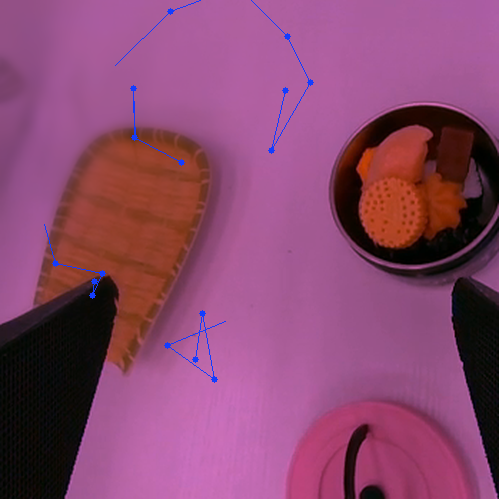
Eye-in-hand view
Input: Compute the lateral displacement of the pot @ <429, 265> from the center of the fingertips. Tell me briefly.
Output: Something like 88 mm to the right.
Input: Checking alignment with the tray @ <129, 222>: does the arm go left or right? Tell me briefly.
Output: Confirmed: left.
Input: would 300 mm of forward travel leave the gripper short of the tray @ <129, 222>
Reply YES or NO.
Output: NO
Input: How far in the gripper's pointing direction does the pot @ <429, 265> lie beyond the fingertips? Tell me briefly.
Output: About 113 mm.
